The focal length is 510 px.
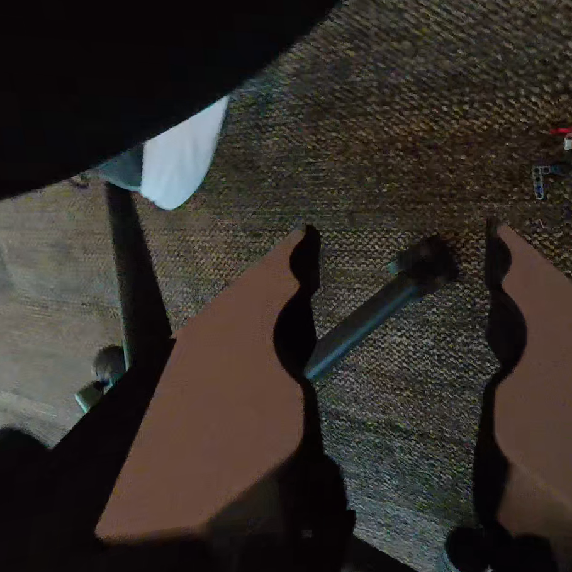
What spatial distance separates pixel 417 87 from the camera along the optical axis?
460 millimetres

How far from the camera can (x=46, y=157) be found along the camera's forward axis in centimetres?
15.4

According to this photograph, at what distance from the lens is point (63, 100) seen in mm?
141

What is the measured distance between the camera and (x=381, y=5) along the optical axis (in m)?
0.458

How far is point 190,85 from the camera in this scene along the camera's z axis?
0.527ft

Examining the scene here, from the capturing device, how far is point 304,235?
12.6 centimetres

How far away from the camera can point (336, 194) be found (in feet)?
1.845

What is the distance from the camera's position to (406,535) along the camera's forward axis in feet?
2.225
